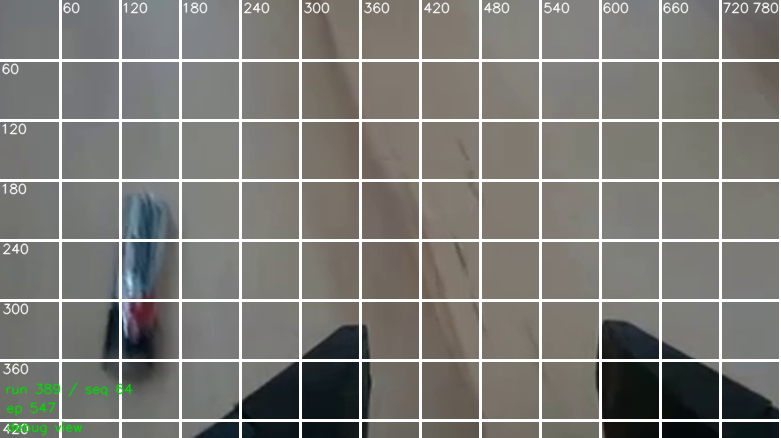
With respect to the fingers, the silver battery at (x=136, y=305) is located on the left.
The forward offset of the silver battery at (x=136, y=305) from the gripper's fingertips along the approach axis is 3.2 cm.
